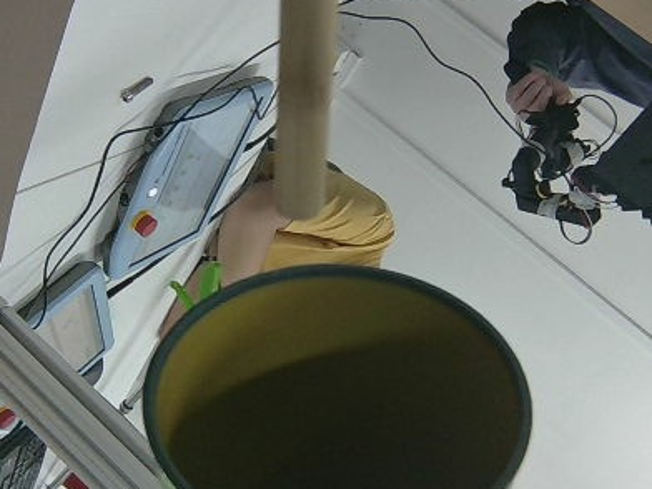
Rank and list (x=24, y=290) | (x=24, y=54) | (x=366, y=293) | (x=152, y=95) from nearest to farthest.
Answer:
(x=366, y=293), (x=24, y=54), (x=152, y=95), (x=24, y=290)

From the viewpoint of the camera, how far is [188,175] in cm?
112.7

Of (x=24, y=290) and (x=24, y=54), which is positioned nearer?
(x=24, y=54)

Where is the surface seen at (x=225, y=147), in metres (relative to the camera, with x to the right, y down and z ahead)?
(-0.152, -0.147, 1.167)

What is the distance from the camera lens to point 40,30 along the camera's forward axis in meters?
0.48

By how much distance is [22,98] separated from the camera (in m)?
0.52

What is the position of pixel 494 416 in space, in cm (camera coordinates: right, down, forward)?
(3.8, 3.9, 17.5)

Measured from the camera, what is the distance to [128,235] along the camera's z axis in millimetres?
1094

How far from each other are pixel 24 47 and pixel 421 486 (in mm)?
394

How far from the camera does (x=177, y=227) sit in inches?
49.02

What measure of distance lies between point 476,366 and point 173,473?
7.4cm

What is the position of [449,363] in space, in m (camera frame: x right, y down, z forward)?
(0.030, 0.029, 0.187)

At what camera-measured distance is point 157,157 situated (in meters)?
0.98

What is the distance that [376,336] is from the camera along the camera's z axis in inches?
7.69

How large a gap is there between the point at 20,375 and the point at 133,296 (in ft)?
2.17

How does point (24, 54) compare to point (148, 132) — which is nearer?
point (24, 54)

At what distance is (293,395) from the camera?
0.21 metres

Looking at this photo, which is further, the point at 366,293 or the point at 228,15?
the point at 228,15

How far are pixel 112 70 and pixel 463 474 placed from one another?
701 mm

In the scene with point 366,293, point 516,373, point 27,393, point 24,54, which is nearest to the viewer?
point 516,373

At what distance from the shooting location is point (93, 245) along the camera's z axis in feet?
3.47

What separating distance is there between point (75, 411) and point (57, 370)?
0.144 feet

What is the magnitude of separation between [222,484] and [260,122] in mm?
1051
